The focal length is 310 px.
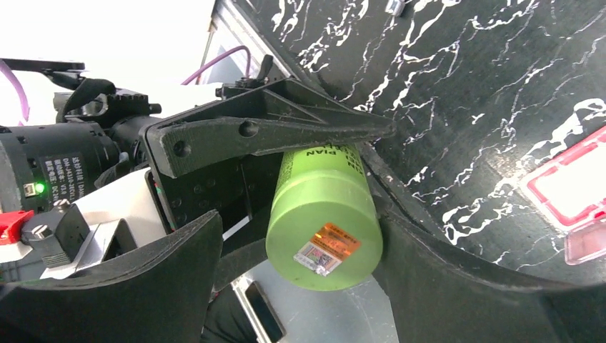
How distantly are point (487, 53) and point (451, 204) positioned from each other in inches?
7.29

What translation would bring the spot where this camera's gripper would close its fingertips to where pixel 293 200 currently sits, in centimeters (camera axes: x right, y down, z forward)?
(-0.2, -0.8, -2.1)

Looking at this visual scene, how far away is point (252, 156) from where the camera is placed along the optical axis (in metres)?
0.196

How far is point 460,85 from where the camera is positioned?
37.2cm

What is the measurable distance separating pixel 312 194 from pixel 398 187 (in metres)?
0.357

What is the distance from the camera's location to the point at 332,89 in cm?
51.3

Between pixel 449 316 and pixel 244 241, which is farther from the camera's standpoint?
pixel 244 241

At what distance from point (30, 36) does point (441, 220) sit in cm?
75.2

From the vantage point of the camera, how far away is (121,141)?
22.4 centimetres

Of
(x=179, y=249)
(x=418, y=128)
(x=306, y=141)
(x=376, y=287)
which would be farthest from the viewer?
(x=376, y=287)

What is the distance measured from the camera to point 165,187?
15.5 centimetres

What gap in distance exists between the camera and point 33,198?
162 millimetres

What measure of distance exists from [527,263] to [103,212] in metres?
0.416

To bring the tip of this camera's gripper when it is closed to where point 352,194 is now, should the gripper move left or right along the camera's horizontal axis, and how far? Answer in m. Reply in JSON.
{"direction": "right", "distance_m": 0.022}

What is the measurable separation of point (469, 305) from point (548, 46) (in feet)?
1.170

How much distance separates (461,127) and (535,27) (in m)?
0.122

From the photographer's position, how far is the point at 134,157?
0.214 m

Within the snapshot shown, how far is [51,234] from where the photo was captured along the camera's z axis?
11.7 centimetres

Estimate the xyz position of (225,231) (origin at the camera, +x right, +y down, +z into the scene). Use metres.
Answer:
(-0.050, 0.036, 0.199)

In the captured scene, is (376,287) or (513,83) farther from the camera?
(376,287)

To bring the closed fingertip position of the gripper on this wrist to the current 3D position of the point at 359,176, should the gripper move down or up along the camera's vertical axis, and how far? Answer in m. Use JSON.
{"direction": "up", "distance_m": 0.018}

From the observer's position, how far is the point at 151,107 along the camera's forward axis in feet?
0.894

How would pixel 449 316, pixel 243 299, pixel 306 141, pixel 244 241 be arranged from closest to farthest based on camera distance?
pixel 449 316
pixel 306 141
pixel 244 241
pixel 243 299

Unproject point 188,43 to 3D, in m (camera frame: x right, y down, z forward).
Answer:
(-0.276, -0.313, 0.738)

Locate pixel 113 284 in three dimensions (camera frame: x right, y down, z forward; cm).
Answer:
(-4.0, 2.3, 6.4)

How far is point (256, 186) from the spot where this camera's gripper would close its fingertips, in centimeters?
6.3

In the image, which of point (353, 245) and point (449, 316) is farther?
point (353, 245)
